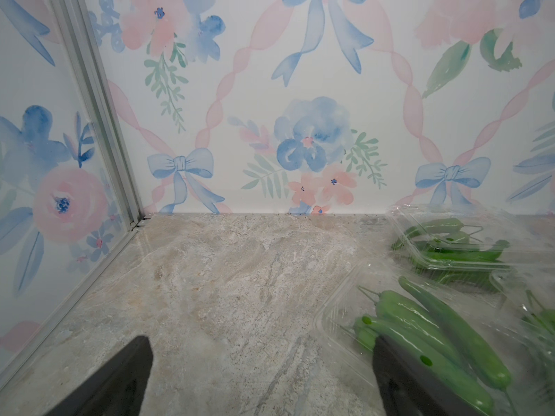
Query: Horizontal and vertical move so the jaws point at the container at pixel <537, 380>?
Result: right by 0.270 metres / down by 0.152 metres
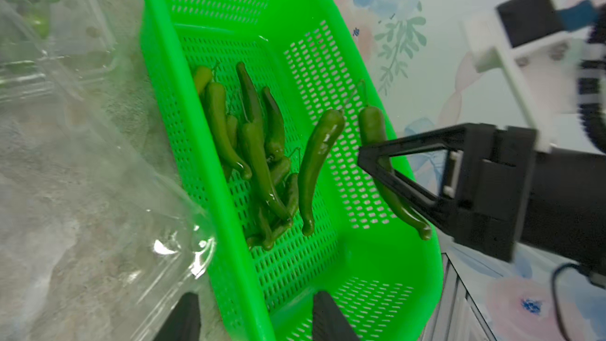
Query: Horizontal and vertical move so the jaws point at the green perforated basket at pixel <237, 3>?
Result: left by 0.023 metres / up by 0.042 metres
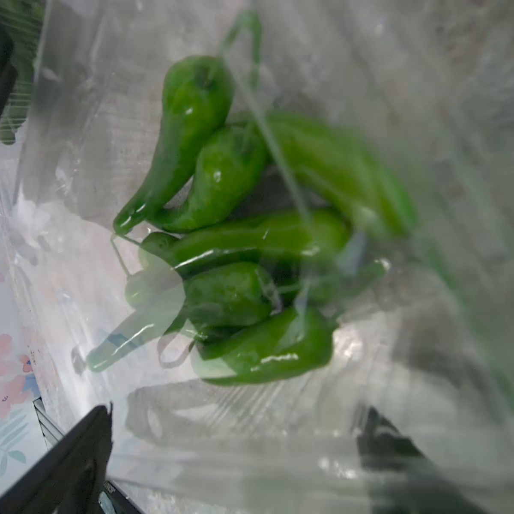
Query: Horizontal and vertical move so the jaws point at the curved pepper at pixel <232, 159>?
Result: left by 0.004 metres / up by 0.072 metres
